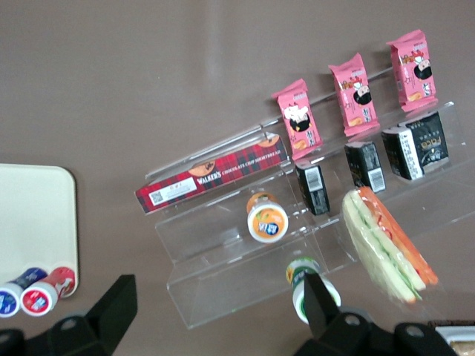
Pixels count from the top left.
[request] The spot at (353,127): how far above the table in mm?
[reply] roughly 59 mm
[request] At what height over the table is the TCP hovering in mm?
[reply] roughly 400 mm
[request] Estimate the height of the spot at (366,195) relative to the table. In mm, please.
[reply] roughly 172 mm
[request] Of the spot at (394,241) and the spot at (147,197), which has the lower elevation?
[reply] the spot at (147,197)
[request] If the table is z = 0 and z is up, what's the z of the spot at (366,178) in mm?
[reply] roughly 141 mm
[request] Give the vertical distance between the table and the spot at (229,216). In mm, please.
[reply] roughly 17 mm
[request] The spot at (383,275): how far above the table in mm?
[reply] roughly 234 mm
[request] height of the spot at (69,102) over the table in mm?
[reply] roughly 0 mm
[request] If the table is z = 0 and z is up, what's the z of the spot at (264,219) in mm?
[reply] roughly 170 mm
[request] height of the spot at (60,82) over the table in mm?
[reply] roughly 0 mm
